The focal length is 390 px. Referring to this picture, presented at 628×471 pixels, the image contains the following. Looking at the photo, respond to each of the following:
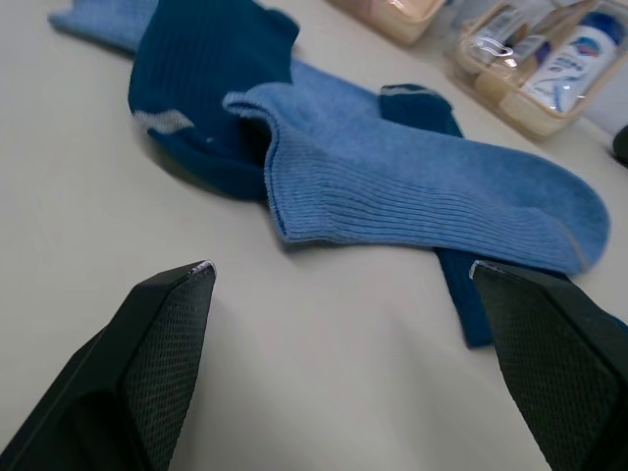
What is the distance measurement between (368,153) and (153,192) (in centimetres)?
10.6

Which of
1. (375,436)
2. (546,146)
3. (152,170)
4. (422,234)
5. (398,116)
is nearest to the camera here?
(375,436)

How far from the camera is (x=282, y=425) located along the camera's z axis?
3.99 inches

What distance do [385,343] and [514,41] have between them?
0.347 meters

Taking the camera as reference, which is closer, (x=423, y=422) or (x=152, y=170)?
(x=423, y=422)

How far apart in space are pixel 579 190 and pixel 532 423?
20.5 centimetres

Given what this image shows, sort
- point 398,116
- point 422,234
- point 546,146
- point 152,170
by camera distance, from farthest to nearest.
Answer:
point 546,146
point 398,116
point 422,234
point 152,170

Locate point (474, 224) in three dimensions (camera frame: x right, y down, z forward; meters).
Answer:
(0.081, -0.005, 0.190)

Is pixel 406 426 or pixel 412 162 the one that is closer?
pixel 406 426

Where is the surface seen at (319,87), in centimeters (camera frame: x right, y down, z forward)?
(0.4, -9.1, 23.7)

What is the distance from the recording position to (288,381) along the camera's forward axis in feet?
0.362

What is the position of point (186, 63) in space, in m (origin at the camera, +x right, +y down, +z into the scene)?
(-0.057, -0.078, 0.173)

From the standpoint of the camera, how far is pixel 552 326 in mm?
68

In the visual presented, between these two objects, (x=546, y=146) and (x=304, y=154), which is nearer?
(x=304, y=154)

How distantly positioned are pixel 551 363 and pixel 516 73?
353mm

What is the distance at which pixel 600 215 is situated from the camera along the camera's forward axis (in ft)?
0.735

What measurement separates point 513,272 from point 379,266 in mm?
73

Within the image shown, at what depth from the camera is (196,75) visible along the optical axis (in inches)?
6.82

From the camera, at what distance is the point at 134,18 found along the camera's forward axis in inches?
7.46

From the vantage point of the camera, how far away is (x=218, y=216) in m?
0.140

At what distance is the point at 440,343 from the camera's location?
0.143 metres

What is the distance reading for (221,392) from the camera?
0.100 m

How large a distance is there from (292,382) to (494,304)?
0.059 meters
